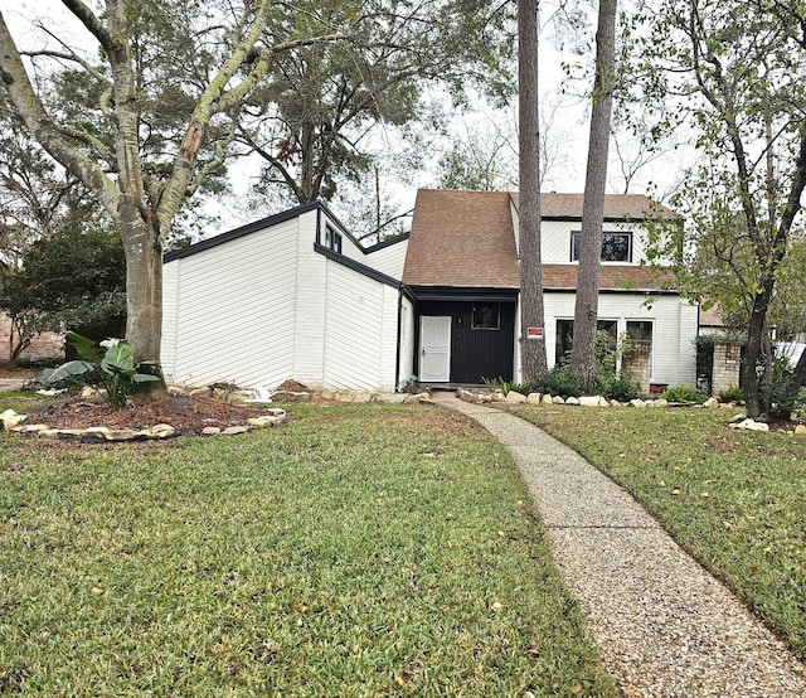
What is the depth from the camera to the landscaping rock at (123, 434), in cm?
586.1
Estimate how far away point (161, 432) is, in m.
6.109
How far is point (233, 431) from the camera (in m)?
6.531
